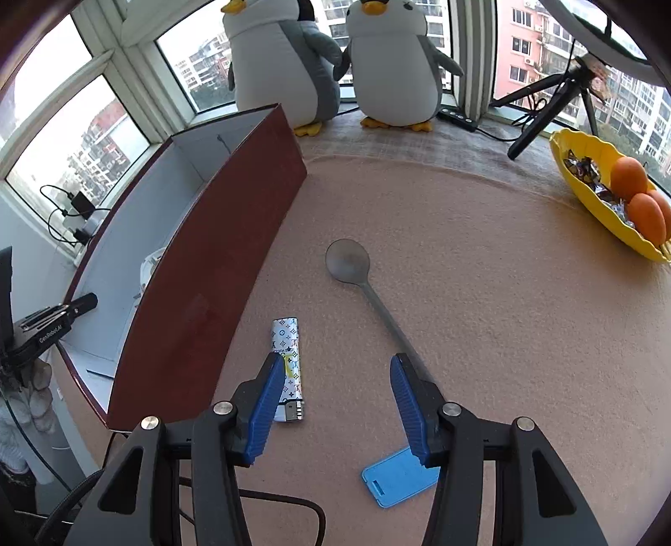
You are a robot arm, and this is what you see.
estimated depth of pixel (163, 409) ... 15 centimetres
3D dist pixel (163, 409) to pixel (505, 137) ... 50 centimetres
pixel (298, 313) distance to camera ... 22 centimetres
